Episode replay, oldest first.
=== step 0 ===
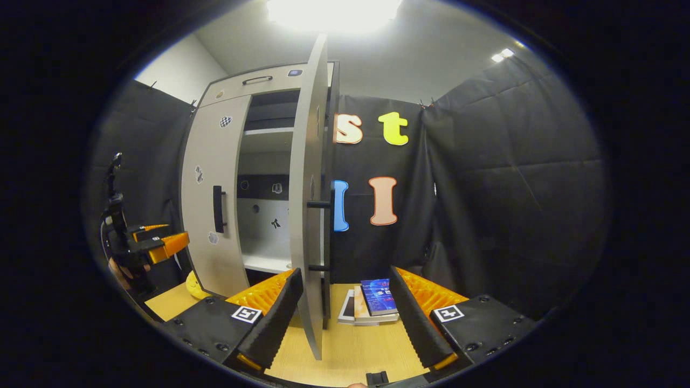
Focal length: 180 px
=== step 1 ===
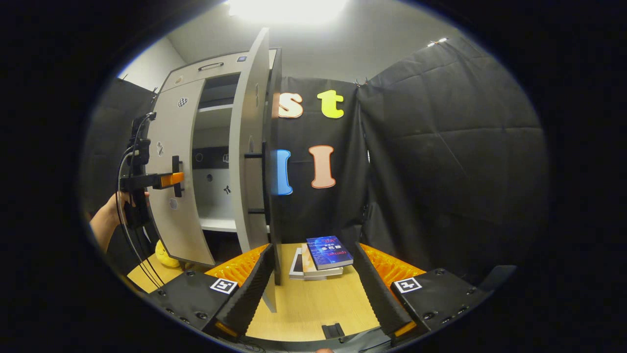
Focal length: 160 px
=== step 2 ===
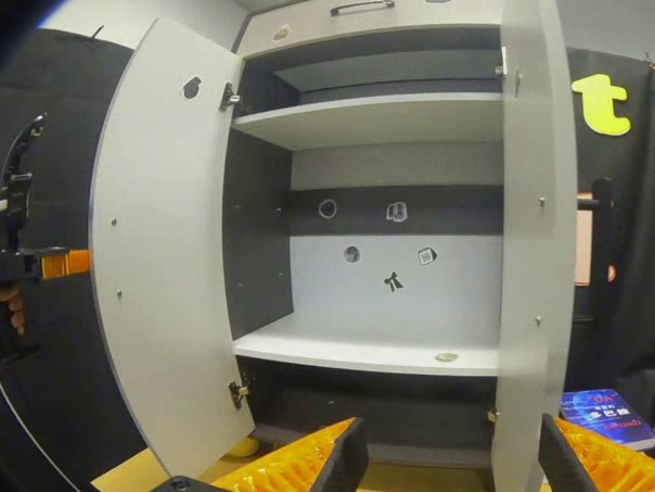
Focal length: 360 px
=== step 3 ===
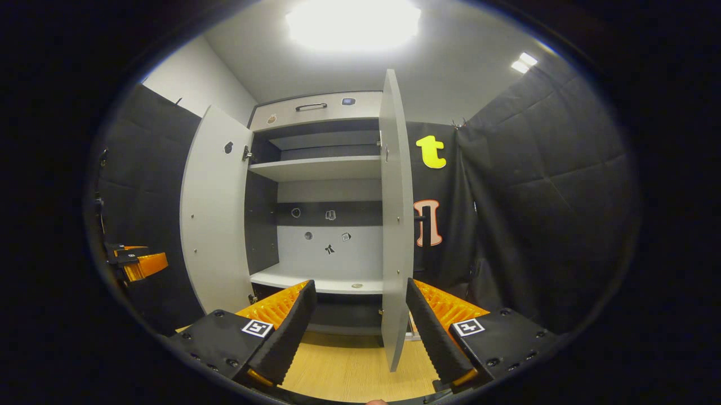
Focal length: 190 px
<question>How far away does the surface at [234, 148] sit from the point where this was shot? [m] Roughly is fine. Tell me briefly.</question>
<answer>0.44 m from the camera.</answer>
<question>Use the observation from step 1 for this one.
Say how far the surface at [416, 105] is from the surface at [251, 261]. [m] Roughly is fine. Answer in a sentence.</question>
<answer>It comes to 0.80 m.</answer>
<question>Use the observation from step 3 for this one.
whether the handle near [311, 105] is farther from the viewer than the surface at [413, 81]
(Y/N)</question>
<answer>N</answer>
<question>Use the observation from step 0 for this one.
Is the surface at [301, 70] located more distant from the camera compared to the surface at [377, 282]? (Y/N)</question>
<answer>N</answer>
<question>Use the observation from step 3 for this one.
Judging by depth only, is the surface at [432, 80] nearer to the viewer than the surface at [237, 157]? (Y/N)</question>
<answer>N</answer>
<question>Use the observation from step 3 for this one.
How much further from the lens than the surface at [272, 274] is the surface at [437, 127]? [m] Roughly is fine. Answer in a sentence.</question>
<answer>The surface at [437, 127] sits 0.50 m further back.</answer>
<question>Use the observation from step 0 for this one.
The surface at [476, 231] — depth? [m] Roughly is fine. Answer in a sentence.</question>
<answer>That's 0.61 m.</answer>
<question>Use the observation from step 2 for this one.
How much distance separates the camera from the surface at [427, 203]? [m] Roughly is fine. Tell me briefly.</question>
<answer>0.70 m.</answer>
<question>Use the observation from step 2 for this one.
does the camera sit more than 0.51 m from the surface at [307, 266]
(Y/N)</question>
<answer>Y</answer>
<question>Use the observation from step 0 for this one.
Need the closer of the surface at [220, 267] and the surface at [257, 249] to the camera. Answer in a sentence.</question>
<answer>It's the surface at [220, 267].</answer>
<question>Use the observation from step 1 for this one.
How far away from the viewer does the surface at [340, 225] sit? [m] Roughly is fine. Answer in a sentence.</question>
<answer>I'd estimate 1.04 m.</answer>
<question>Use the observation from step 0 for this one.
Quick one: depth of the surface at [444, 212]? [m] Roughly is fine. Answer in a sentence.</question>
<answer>That's 0.83 m.</answer>
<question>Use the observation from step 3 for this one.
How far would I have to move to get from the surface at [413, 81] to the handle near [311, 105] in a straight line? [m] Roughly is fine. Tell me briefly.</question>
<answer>Straight line: 1.11 m.</answer>
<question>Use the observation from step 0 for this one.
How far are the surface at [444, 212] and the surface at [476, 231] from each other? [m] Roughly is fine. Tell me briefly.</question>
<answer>Roughly 0.24 m.</answer>
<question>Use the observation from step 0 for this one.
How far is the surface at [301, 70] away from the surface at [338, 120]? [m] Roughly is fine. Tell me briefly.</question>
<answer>Straight line: 0.55 m.</answer>
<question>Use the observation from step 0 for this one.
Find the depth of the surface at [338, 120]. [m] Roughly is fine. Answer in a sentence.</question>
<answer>I'd estimate 0.92 m.</answer>
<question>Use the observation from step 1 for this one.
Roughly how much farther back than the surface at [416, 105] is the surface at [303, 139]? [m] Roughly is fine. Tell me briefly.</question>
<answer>0.42 m more distance.</answer>
